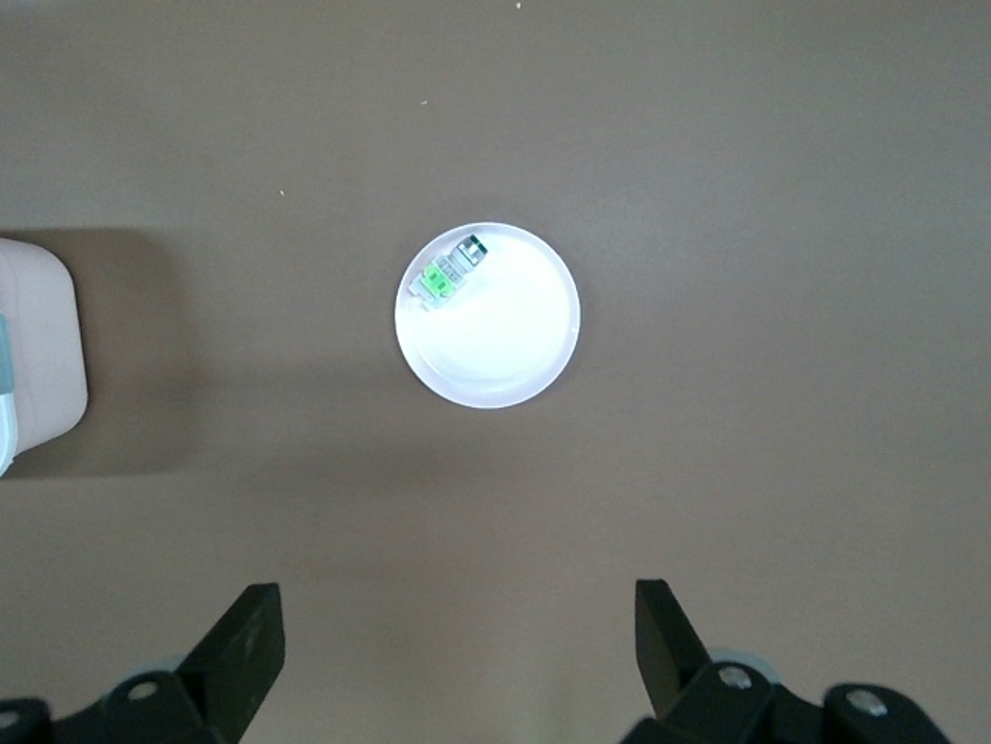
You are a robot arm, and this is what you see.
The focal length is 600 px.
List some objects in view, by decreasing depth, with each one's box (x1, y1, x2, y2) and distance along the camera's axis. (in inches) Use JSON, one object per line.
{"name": "white round plate", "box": [395, 223, 581, 409], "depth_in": 24.1}
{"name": "small clear vial", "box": [409, 234, 488, 308], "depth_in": 22.8}
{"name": "white plastic container", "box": [0, 239, 88, 476], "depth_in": 21.3}

